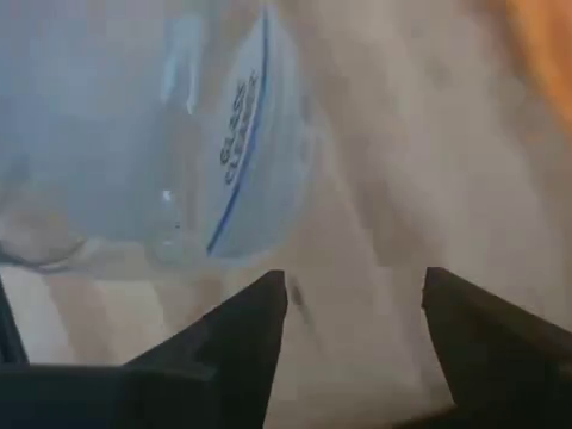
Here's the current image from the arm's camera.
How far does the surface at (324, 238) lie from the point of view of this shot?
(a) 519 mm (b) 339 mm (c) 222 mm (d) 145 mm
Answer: (c) 222 mm
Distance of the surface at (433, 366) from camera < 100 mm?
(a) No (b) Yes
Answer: (a) No
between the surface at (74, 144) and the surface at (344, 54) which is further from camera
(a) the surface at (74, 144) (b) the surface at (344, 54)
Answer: (a) the surface at (74, 144)
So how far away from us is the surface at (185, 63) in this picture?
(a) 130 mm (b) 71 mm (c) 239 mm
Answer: (c) 239 mm
